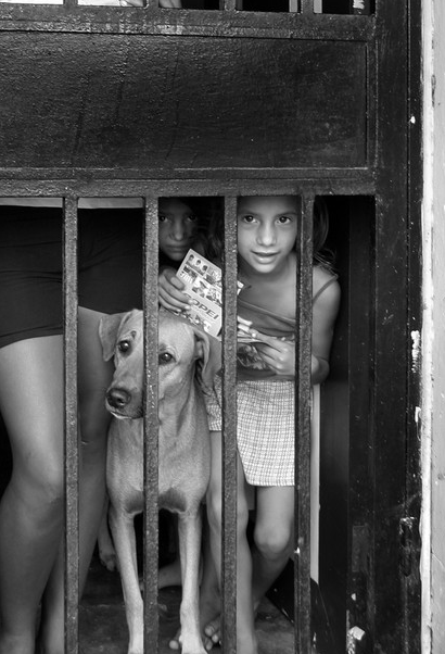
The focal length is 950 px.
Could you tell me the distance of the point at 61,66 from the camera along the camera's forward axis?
82.8 inches

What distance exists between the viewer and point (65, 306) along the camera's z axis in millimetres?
2158

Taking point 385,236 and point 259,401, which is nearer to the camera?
point 385,236

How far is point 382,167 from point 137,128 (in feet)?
2.04

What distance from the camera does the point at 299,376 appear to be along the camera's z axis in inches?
92.9

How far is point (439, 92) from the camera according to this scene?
7.52 feet

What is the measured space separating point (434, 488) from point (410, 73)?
103 cm

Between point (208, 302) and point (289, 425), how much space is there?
0.48m

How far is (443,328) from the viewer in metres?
2.33

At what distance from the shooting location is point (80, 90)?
2124 millimetres

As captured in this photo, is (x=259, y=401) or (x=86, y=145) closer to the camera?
(x=86, y=145)

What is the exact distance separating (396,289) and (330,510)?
26.6 inches

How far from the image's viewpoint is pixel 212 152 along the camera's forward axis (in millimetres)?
2218

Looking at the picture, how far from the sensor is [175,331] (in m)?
2.68

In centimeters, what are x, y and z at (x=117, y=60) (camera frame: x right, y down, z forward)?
(-24, -61, 213)

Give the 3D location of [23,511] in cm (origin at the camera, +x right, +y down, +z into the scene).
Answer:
(-51, 47, 244)

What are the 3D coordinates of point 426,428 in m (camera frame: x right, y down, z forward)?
(0.51, 0.25, 2.43)

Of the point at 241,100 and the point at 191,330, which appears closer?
the point at 241,100

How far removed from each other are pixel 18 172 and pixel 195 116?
1.42ft

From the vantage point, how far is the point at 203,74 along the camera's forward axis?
219 cm

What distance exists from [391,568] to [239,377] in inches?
30.0
